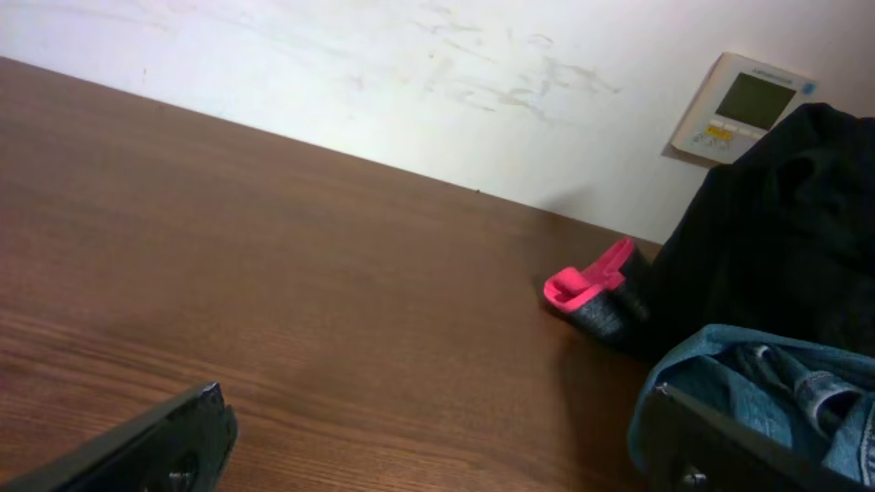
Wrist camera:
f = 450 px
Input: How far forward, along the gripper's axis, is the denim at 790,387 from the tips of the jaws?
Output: Approx. 122 mm.
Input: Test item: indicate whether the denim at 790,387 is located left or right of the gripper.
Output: Right, as far as I can tell.
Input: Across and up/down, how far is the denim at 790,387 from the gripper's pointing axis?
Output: Go 201 mm to the right and 105 mm down.
